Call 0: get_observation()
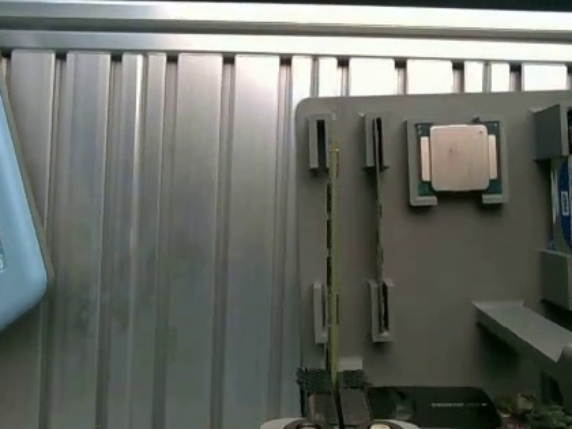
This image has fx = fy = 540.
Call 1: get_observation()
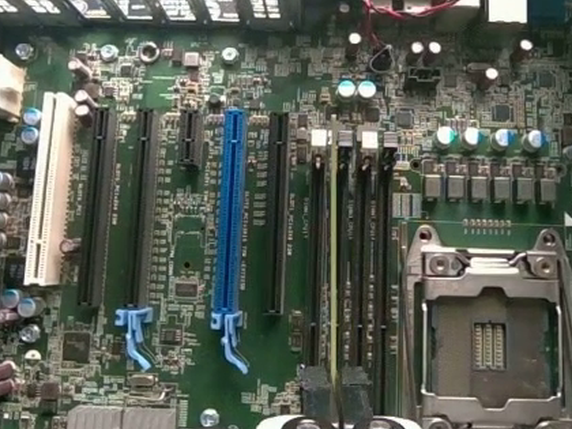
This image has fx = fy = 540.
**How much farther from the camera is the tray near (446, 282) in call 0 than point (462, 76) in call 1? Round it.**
4 inches.

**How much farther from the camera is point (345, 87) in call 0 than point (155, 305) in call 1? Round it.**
5 inches.

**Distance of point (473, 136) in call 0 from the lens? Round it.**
13 inches.

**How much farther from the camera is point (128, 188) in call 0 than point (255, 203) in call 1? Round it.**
5 inches.

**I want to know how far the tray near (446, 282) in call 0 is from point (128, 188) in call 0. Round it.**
9 inches.

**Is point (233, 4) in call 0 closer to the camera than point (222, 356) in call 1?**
Nope.

